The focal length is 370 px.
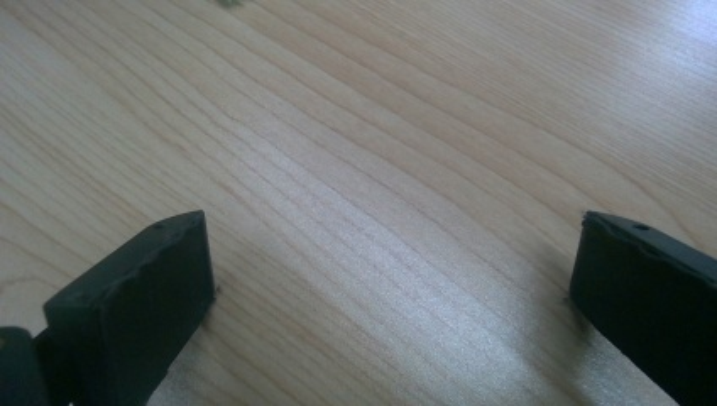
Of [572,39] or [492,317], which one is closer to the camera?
[492,317]

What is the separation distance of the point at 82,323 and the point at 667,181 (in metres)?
0.149

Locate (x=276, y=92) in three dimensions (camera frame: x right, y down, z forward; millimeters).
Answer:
(-28, -39, 128)

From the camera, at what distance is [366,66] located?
133 millimetres

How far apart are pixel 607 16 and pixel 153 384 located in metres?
0.191

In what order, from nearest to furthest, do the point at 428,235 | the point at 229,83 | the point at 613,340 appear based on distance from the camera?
the point at 613,340
the point at 428,235
the point at 229,83

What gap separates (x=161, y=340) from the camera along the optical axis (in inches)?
2.59

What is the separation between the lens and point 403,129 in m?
0.120

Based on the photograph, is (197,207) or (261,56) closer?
(197,207)

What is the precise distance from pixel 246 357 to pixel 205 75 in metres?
0.098

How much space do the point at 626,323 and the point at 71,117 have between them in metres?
0.168

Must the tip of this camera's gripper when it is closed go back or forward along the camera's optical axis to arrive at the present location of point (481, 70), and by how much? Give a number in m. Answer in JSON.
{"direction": "forward", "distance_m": 0.020}

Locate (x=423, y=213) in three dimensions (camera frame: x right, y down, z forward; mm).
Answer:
(19, 3, 107)

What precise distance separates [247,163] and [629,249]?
100mm

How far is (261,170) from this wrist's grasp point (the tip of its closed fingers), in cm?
4.3

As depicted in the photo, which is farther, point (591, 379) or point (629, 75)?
point (629, 75)

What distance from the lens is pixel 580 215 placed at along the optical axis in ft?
0.350

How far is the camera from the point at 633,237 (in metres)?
0.071

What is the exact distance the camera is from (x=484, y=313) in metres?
0.095

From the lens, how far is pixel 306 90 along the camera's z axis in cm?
12.8

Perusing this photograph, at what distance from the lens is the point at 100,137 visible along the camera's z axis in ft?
0.392

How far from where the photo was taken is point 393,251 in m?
0.102

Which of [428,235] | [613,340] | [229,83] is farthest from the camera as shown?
[229,83]

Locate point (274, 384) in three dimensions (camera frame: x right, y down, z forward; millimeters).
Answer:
(-20, 43, 87)

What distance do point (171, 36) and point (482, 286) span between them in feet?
0.468

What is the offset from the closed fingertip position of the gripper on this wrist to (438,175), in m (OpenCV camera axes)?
(0.016, -0.017, 0.000)

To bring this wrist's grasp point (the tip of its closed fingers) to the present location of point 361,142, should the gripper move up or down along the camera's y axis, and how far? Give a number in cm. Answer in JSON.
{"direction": "up", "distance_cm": 2.8}
